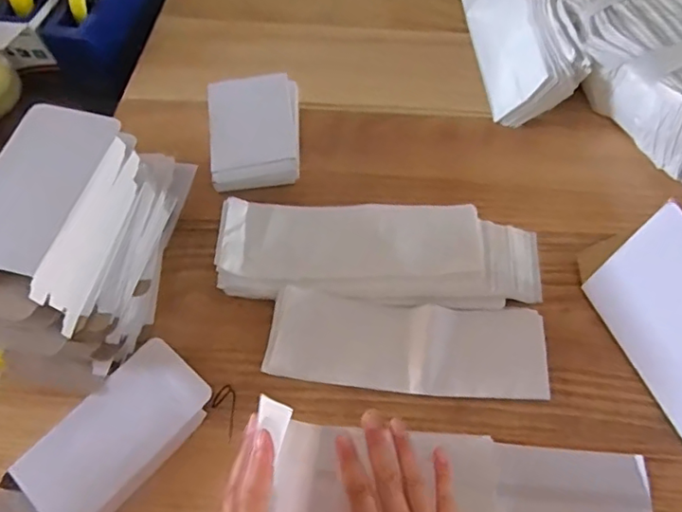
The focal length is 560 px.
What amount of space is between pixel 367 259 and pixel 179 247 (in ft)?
0.661

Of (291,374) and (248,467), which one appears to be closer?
(248,467)

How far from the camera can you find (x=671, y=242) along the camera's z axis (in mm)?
425

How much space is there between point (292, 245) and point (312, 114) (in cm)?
17.6

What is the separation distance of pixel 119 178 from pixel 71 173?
1.62 inches

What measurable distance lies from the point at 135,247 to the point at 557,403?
16.07 inches

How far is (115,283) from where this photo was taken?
1.693 ft

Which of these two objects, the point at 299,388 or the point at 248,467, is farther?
the point at 299,388

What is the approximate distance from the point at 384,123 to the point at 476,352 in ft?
0.962

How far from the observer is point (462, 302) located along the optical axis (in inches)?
20.17

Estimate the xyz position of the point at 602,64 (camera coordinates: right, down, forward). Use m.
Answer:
(0.279, -0.204, 0.578)

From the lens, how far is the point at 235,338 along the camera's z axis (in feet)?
1.803

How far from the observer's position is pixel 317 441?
0.480m

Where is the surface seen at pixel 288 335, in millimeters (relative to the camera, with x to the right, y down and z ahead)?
(-48, 73, 521)

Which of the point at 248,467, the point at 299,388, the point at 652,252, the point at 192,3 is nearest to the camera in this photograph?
the point at 248,467

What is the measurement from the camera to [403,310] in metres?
0.522

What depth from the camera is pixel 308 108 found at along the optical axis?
2.130 feet

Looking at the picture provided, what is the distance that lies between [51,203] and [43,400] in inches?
7.13

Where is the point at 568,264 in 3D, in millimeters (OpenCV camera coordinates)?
(223, 8, 535)

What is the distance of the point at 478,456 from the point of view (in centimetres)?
46.5

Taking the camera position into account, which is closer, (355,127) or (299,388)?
(299,388)

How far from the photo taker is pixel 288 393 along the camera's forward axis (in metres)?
0.506

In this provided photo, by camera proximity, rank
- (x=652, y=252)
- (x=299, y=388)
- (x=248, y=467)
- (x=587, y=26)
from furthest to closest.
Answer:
1. (x=587, y=26)
2. (x=299, y=388)
3. (x=652, y=252)
4. (x=248, y=467)
